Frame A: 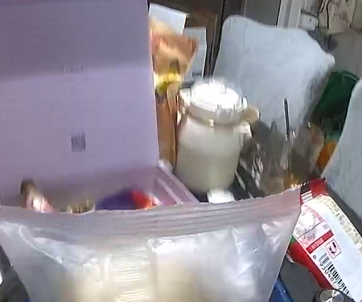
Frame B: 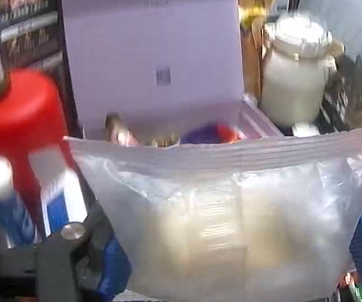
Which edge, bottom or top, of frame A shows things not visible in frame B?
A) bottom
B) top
B
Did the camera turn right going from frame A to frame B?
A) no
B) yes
A
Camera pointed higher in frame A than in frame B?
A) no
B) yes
B
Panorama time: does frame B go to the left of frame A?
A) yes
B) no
A
